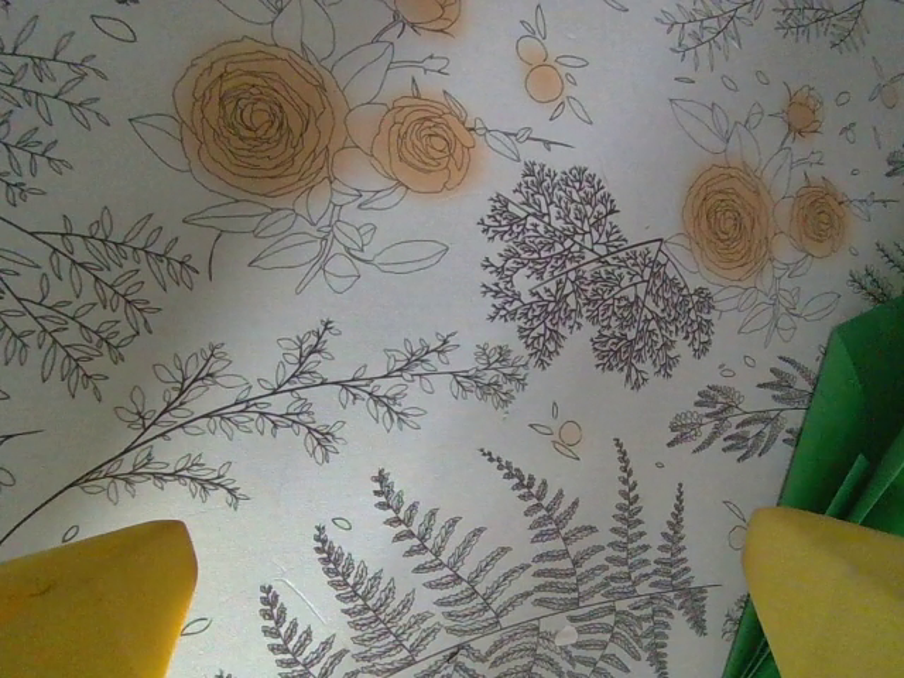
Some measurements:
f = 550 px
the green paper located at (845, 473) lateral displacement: Right 132 millimetres
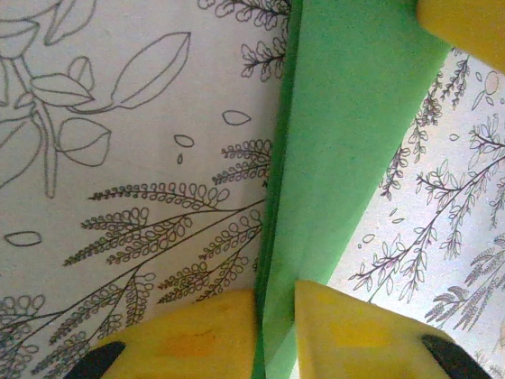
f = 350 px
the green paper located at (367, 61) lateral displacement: Right 24 millimetres
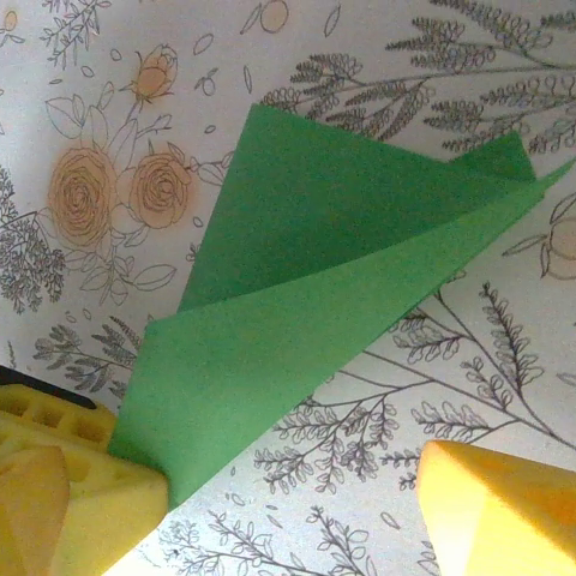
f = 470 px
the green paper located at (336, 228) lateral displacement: Right 26 millimetres
